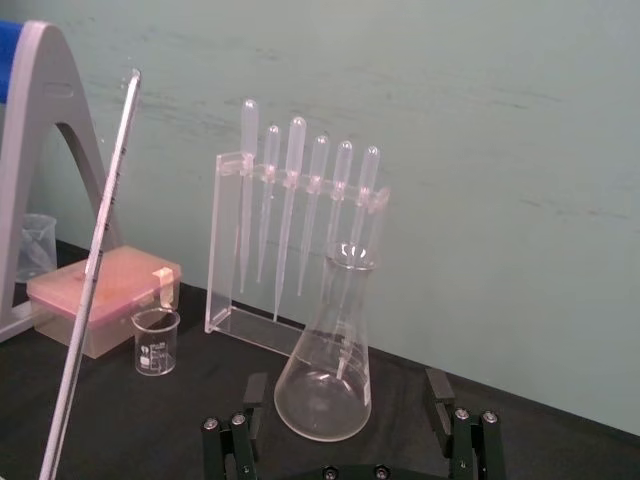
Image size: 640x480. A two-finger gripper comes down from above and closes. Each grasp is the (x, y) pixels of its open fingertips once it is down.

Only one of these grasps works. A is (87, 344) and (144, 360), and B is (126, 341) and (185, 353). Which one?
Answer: B

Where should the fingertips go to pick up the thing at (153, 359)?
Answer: [[120, 349], [190, 343]]

